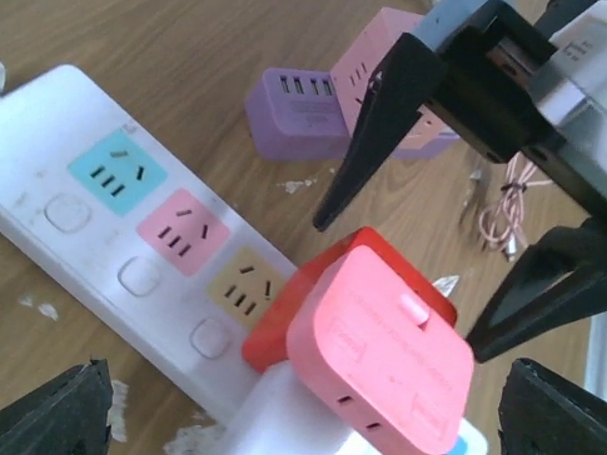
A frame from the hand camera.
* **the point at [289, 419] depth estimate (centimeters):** 18
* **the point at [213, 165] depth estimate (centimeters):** 29
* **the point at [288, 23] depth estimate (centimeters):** 37
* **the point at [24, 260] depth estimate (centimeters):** 23
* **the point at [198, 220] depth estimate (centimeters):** 24
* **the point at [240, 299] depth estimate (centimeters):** 23
